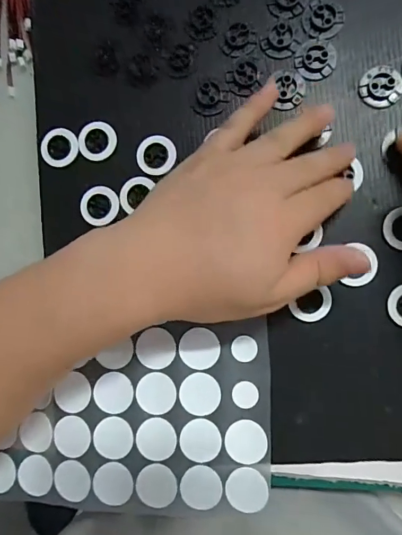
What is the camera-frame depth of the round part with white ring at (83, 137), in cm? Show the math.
Edges: (98, 121), (98, 161)
Actual size parallel to the image plane ≈ 2.9 cm
Size in the image = 161 - 121 = 40 px
Focal length ≈ 410 px
Depth = focal length × actual size / size in the image = 410 × 2.9 / 40 = 29.7 cm
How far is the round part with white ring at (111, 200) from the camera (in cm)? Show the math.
Edges: (99, 186), (99, 226)
Actual size parallel to the image plane ≈ 2.9 cm
Size in the image = 226 - 186 = 40 px
Depth = focal length × actual size / size in the image = 410 × 2.9 / 40 = 29.7 cm
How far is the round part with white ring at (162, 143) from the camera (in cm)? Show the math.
Edges: (156, 135), (156, 176)
Actual size parallel to the image plane ≈ 2.9 cm
Size in the image = 176 - 135 = 41 px
Depth = focal length × actual size / size in the image = 410 × 2.9 / 41 = 29.0 cm
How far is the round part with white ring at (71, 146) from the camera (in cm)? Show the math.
Edges: (59, 127), (59, 167)
Actual size parallel to the image plane ≈ 3.0 cm
Size in the image = 167 - 127 = 40 px
Depth = focal length × actual size / size in the image = 410 × 3.0 / 40 = 30.8 cm
